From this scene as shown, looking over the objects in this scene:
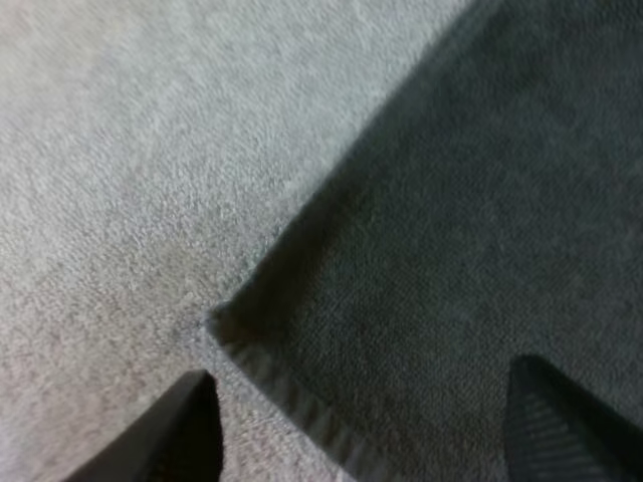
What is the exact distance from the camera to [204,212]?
0.22 m

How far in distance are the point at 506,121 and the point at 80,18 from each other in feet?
0.54

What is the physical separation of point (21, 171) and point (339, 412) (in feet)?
0.47

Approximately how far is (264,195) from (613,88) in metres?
0.13

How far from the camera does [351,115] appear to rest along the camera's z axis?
0.734 feet

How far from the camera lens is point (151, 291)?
0.22m

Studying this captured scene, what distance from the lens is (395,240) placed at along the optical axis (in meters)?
0.21

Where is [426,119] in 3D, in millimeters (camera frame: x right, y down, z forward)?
(33, -47, 220)

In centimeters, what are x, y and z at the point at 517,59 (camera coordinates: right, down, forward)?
(6.6, -6.9, 22.2)

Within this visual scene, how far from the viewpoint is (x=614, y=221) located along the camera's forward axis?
20.8 cm

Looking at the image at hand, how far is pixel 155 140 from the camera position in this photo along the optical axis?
227mm

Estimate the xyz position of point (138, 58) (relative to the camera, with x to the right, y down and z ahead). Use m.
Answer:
(-0.074, -0.073, 0.233)

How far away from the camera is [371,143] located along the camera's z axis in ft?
0.72

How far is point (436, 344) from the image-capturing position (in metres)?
0.20

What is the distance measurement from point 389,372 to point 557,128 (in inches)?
4.07

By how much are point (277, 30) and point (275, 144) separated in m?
0.04

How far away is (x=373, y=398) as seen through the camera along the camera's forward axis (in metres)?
0.20

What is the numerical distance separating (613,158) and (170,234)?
0.515 feet
